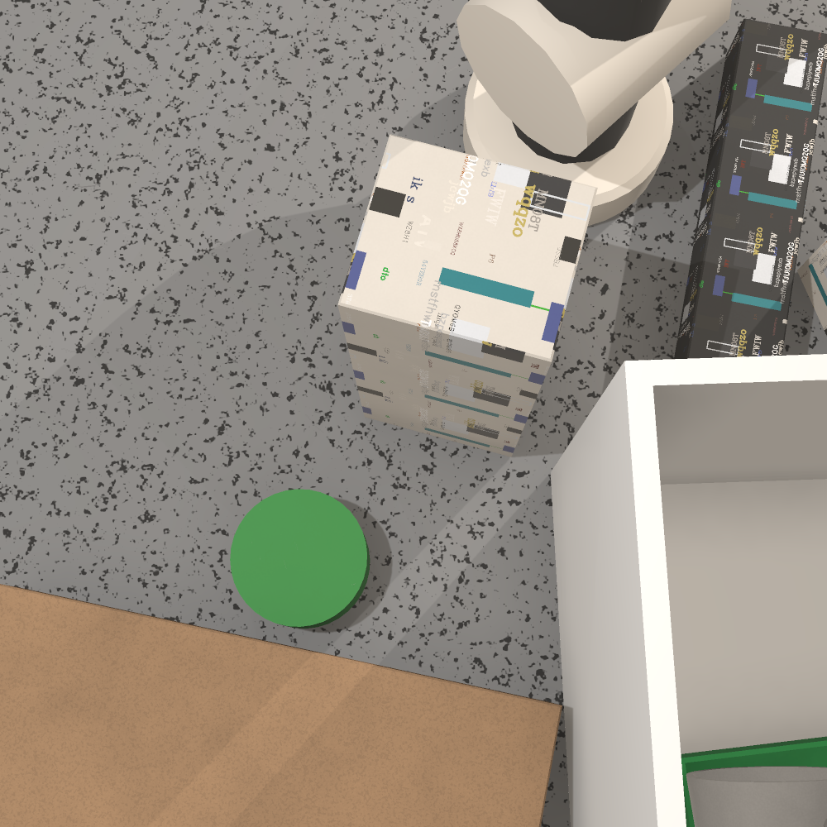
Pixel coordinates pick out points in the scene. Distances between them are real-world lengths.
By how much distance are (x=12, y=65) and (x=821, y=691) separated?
1.696 feet

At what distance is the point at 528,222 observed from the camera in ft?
1.351

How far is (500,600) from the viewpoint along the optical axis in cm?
57.3

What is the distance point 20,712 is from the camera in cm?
51.7

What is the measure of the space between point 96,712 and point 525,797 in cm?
18.8

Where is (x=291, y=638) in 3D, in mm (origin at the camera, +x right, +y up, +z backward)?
(-58, -107, -570)

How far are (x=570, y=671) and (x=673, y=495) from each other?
0.344 ft

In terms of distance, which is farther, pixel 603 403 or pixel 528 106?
pixel 528 106

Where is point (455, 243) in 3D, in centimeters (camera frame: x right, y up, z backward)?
(1.4, 5.8, -41.1)

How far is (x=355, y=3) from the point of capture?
2.096 feet

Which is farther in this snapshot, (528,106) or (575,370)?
(575,370)

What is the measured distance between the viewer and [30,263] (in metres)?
0.610

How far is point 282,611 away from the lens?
1.785 feet

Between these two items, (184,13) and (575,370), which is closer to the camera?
(575,370)

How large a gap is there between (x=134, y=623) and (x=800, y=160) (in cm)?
38.1

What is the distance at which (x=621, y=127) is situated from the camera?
561 millimetres

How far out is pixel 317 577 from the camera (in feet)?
1.795
